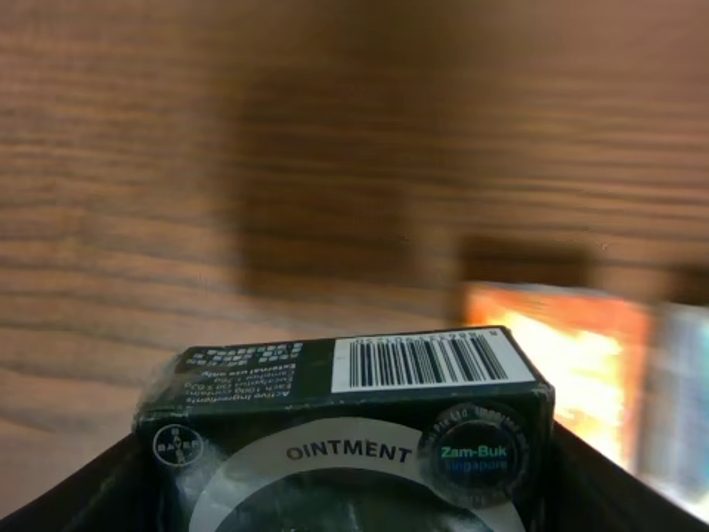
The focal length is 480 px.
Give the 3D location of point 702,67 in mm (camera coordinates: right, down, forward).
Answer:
(130, -74, 180)

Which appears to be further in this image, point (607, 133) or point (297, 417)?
point (607, 133)

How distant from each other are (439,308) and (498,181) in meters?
0.051

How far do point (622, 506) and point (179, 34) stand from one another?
0.175m

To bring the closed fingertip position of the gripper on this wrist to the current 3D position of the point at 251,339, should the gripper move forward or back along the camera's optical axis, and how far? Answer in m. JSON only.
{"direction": "forward", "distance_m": 0.076}

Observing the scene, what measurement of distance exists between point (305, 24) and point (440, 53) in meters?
0.049

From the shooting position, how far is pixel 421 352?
3.14 inches

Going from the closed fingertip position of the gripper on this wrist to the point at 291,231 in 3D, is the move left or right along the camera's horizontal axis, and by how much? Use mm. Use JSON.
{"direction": "left", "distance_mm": 19}

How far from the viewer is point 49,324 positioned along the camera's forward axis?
164 millimetres

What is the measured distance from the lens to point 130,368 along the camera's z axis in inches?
6.59

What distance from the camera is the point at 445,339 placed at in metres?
0.083

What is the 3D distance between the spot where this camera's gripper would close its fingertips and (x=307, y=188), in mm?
97

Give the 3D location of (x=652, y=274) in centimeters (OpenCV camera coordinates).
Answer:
(11.3, 0.3, 18.4)

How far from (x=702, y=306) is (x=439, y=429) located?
0.172 m

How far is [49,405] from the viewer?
16.6 cm

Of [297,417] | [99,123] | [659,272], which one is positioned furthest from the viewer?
[659,272]

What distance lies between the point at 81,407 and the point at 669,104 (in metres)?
0.242

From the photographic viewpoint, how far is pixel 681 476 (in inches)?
6.90

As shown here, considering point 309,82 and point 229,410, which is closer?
point 229,410

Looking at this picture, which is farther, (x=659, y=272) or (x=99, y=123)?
(x=659, y=272)

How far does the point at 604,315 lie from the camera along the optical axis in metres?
0.152

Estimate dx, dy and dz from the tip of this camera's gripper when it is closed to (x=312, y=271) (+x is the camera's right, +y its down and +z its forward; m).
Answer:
(-0.012, -0.032, 0.076)

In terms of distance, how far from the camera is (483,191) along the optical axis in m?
0.175

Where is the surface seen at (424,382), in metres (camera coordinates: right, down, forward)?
(0.010, 0.017, 0.071)

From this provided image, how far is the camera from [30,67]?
15.7cm

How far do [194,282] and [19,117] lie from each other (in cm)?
8.0

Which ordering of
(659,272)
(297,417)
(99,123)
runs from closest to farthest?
1. (297,417)
2. (99,123)
3. (659,272)
